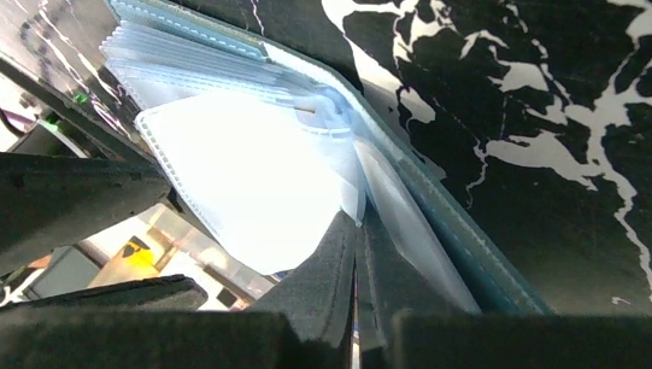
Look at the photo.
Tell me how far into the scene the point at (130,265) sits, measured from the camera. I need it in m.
Looks like 0.832 metres.

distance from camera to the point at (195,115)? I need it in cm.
Looks like 13.6 centimetres.

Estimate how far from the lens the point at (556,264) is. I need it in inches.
Somewhere near 4.3 inches.

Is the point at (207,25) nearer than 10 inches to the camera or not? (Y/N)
Y.

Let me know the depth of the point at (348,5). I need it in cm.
Looks like 8.3 centimetres.

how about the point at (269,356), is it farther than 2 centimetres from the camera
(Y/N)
Y.

